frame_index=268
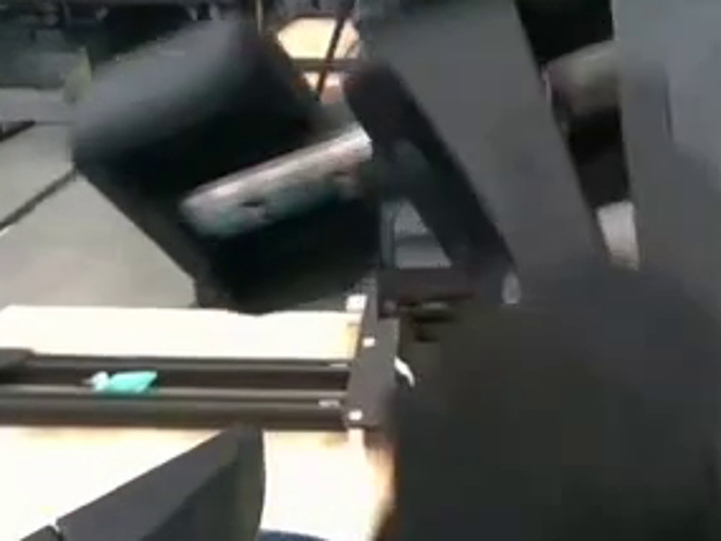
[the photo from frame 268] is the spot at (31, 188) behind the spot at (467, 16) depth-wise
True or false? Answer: True.
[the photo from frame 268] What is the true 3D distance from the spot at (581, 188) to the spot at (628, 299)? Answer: 18 mm.
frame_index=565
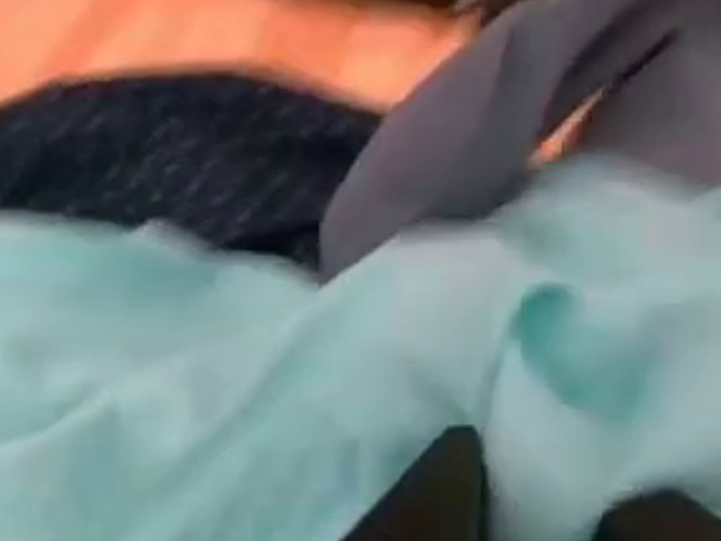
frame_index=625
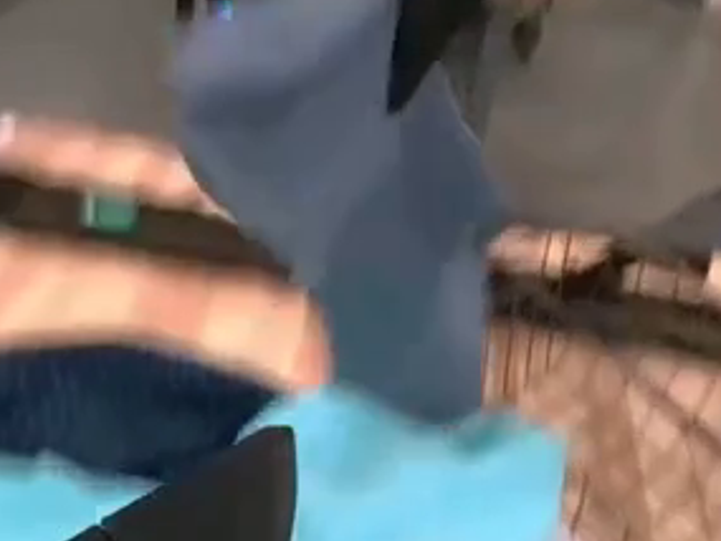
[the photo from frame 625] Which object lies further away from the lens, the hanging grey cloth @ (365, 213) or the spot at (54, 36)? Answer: The spot at (54, 36).
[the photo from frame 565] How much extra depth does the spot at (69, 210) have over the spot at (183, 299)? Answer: 107 mm.
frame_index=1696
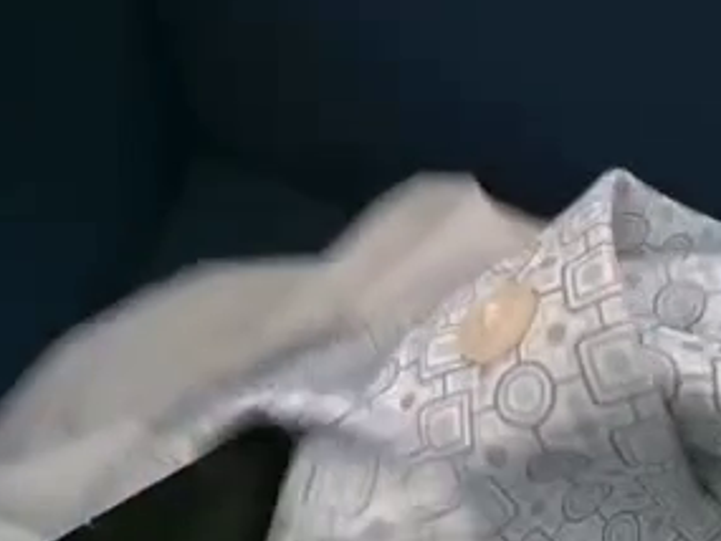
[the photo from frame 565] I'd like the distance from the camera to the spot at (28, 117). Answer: 418 mm.
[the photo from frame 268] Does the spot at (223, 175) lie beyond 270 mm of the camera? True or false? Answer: False.
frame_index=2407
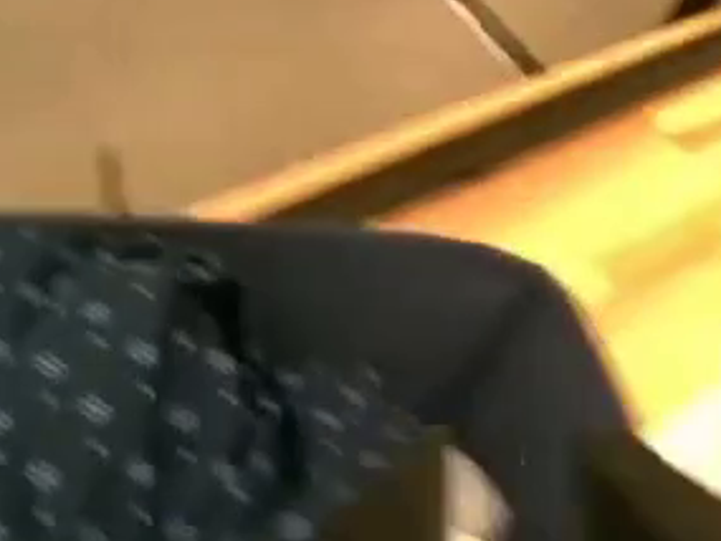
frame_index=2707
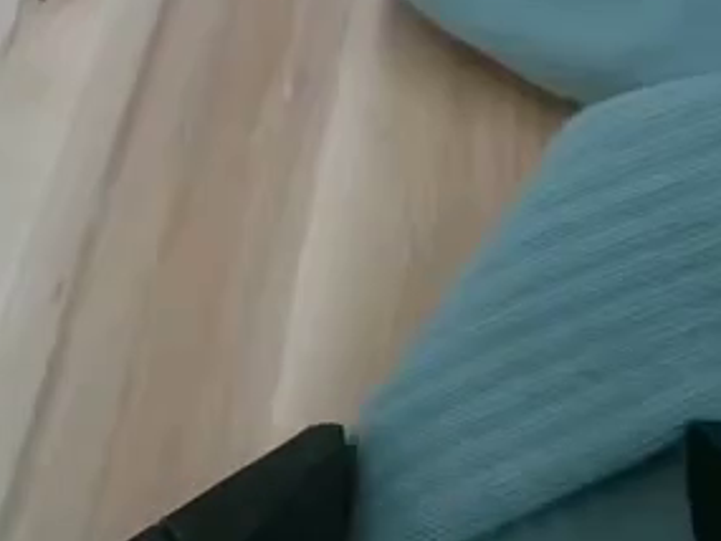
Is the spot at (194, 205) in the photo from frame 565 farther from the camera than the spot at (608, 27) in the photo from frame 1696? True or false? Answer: True.
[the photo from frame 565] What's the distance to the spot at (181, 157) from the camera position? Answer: 413 mm.
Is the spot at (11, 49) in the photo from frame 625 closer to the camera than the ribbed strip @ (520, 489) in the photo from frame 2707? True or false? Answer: False.
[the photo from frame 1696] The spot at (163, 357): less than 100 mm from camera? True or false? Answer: False.
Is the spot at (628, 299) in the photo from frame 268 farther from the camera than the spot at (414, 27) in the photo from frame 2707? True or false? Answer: False.
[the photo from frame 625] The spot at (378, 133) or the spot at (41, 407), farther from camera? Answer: The spot at (41, 407).
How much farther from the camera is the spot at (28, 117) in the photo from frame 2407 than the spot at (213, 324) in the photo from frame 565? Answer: 1258 mm.
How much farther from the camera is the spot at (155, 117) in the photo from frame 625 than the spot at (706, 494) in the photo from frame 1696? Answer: 2826 mm.
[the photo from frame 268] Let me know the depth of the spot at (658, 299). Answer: 95 mm.
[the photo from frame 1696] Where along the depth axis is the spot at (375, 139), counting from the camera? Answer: 238 mm.
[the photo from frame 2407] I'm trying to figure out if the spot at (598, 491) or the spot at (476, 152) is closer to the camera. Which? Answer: The spot at (598, 491).
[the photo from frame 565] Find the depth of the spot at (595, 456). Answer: 94 mm.
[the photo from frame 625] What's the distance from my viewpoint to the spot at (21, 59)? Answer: 3183 mm.
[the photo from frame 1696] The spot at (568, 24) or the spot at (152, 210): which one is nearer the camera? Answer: The spot at (568, 24).
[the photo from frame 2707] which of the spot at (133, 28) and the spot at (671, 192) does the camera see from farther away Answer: The spot at (133, 28).
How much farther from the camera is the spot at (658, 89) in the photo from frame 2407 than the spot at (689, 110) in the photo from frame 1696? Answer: 331 mm.
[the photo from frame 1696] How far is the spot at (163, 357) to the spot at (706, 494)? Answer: 168 mm.
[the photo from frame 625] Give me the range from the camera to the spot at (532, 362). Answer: 655 mm.
